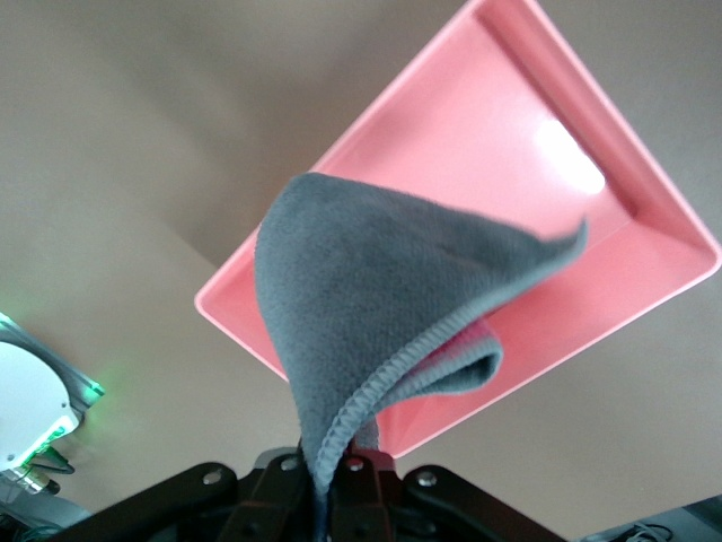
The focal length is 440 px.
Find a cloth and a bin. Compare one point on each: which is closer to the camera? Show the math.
Cloth: at (372, 305), depth ≈ 13.2 cm
Bin: at (529, 148), depth ≈ 36.9 cm
Depths: 13.2 < 36.9
Answer: cloth
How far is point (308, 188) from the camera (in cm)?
18.4
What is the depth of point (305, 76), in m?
0.36
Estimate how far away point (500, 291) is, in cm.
14.1
